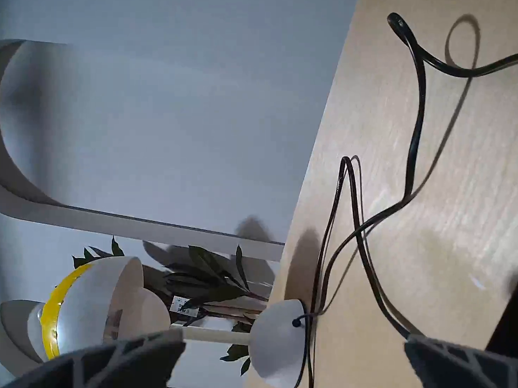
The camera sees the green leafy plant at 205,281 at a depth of 1594 millimetres.
